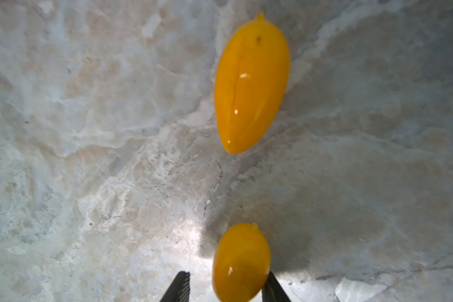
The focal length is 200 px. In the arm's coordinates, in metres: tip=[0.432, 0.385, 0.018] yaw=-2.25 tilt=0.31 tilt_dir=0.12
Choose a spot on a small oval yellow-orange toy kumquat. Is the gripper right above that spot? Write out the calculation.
Small oval yellow-orange toy kumquat: pixel (241, 258)
Spot straight below the gripper: (221, 282)
Offset right in the picture ≈ 0.011 m
Offset up in the picture ≈ 0.022 m
Picture right, in the arm's axes = (cos(yaw), sin(yaw)) = (cos(-2.25), sin(-2.25)) = (-0.628, -0.778)
Picture up, in the arm's axes = (-sin(yaw), cos(yaw)) = (0.778, -0.628)
Move = offset right × picture right + offset up × picture up = 0.011 × (-0.628, -0.778) + 0.022 × (0.778, -0.628) = (0.010, -0.022) m
New position = tip + move = (0.432, 0.385) + (0.010, -0.022) = (0.442, 0.363) m
Length of the move = √(0.010² + (-0.022)²) = 0.024 m
Lined up (within 0.02 m)? 0.024 ≥ 0.02, so no
